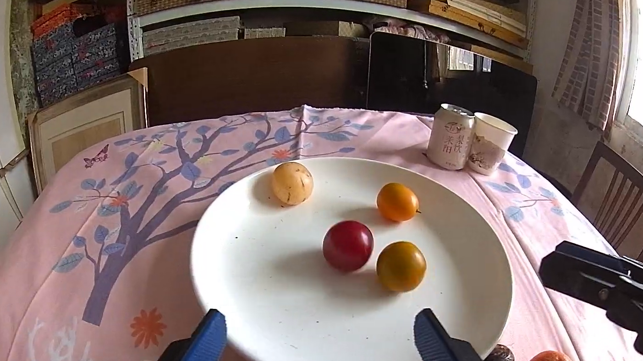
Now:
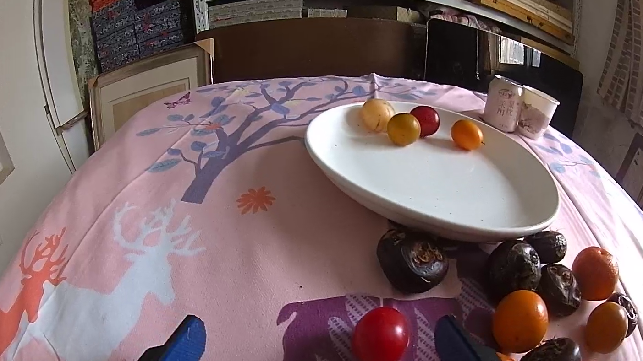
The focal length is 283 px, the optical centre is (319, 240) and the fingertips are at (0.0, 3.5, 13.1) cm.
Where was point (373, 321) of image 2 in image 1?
out of view
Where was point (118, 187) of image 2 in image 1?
[29, 294]
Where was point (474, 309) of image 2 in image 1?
out of view
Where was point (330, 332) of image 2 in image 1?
out of view
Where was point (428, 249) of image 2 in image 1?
out of view
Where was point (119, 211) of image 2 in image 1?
[31, 330]
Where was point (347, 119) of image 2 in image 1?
[254, 192]
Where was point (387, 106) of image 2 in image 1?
[300, 173]
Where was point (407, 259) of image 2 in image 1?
out of view
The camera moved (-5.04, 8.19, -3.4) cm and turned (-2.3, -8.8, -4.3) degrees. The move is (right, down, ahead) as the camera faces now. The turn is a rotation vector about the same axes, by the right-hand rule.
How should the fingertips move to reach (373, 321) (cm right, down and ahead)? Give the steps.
Same point in image 1: out of view, so can't triangulate
Estimated depth ≈ 12.8 cm
Right of the camera = (x − centre x) × depth ÷ focal length = (373 − 319) × 12.8 ÷ 283 = 2.4 cm
Down from the camera = (y − centre y) × depth ÷ focal length = (321 − 240) × 12.8 ÷ 283 = 3.7 cm
From the fingertips = (right, down, depth) − fingertips = (2.4, 3.7, 12.8) − (0.0, 3.5, 13.1) = (2.4, 0.2, -0.3) cm
Would closing now pinch that exact spot? maybe
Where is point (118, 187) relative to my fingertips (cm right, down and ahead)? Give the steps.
Same point in image 1: (29, 294)
Lens distortion: too large to triangulate
Estimated depth ≈ 24.4 cm
Right of the camera ≈ -21.6 cm
Down from the camera ≈ -5.7 cm
From the fingertips = (right, down, depth) − fingertips = (-21.6, -5.7, 24.4) − (0.0, 3.5, 13.1) = (-21.6, -9.2, 11.3) cm
Would closing now pinch that exact spot? no
